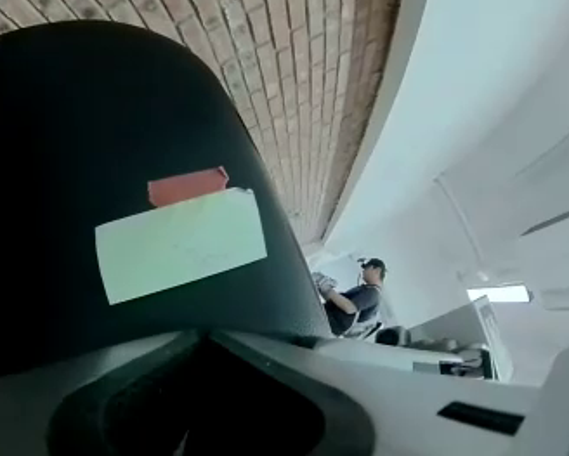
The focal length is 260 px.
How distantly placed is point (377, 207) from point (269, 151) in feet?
6.493

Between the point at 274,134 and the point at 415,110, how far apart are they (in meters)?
0.656

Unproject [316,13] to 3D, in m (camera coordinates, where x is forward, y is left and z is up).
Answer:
(0.621, -0.128, 0.587)

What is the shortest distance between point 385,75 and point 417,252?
3.571 metres

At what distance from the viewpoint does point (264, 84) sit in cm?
79.3

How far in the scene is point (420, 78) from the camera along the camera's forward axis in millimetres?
918

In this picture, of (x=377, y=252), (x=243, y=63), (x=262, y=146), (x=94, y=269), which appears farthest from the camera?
(x=377, y=252)

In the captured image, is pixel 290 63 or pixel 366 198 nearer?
pixel 290 63

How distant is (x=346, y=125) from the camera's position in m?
1.293

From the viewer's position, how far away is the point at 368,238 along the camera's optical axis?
474.0 centimetres

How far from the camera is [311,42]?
2.353ft

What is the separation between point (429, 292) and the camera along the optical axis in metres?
3.980

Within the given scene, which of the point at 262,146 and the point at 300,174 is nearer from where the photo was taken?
the point at 262,146

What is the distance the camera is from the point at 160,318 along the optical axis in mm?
107

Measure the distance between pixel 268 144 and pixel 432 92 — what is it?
0.763 m

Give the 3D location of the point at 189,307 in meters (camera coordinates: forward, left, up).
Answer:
(0.114, 0.042, -0.038)

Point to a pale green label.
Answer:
(183, 247)

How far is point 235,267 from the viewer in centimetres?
11.5
